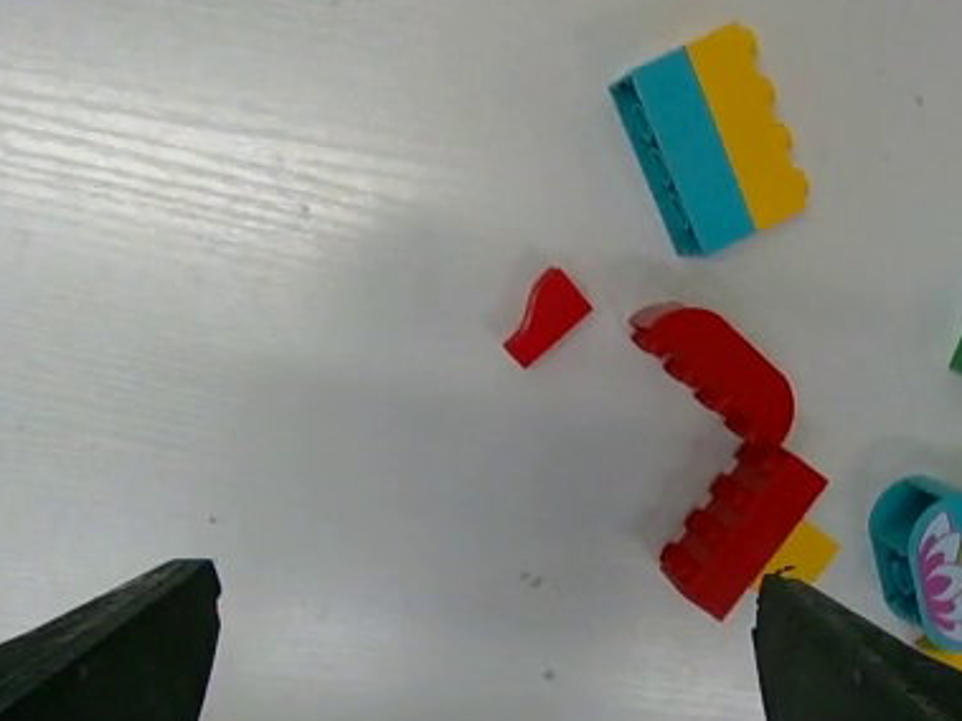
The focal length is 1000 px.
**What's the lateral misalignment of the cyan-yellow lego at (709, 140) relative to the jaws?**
right 2.6 in

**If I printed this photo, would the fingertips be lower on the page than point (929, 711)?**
no

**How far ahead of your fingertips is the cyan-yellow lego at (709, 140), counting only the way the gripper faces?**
8.1 in

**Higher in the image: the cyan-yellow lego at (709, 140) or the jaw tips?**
the cyan-yellow lego at (709, 140)

